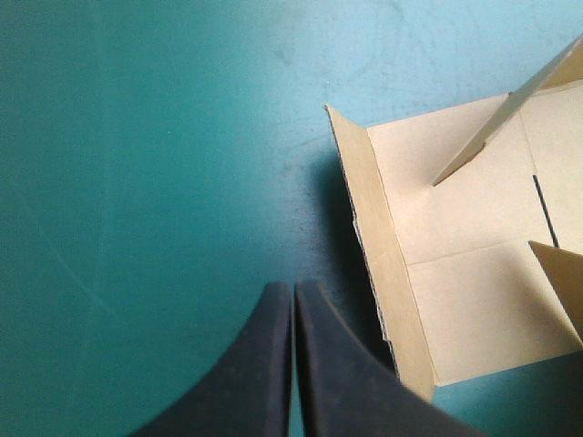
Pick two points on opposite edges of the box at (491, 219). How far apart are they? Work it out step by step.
Actual size ≈ 18.3 cm
Edge pixels: (460, 104), (530, 363)
Size in the image = √((530 - 460)² + (363 - 104)²) = 268 px
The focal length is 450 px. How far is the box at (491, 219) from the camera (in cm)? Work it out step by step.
Depth = focal length × actual size / size in the image = 450 × 18.3 / 268 = 30.7 cm
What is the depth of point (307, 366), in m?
0.084
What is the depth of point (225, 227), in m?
0.314
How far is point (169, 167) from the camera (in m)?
0.317
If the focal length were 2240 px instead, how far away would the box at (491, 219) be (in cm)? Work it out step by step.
Depth = focal length × actual size / size in the image = 2240 × 18.3 / 268 = 153.0 cm
